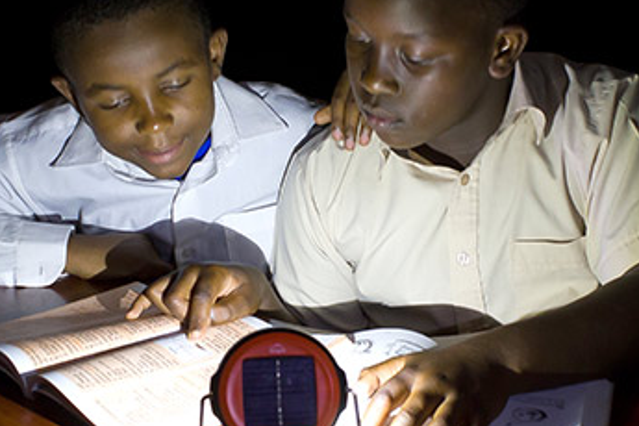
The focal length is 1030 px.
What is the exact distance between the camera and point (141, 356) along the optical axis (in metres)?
1.17

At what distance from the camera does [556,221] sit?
140 cm

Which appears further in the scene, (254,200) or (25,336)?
(254,200)

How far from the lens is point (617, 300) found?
1181mm

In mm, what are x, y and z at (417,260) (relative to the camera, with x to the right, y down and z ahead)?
(140, 67, 1480)

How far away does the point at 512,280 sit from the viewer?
1.43 m

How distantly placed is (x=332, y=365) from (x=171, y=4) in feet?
2.82

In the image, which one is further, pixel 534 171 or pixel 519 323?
pixel 534 171

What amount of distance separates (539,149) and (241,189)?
590 millimetres

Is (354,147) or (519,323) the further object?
(354,147)

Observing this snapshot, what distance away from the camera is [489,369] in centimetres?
105

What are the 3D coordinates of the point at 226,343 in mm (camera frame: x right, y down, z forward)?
(-108, 153, 1209)

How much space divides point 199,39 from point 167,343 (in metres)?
0.60

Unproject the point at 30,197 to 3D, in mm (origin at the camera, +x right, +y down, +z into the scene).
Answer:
(-517, -28, 1837)

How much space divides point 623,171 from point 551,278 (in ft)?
0.62

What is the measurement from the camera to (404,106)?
127 cm

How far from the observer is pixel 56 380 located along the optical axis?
3.59 feet

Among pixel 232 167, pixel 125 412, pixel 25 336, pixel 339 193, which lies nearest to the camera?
pixel 125 412

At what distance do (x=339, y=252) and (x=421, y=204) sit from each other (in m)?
0.15

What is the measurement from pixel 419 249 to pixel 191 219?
466mm

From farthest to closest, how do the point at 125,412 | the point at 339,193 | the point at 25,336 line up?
the point at 339,193, the point at 25,336, the point at 125,412

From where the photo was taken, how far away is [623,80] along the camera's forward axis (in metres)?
1.40

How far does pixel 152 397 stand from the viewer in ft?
3.57
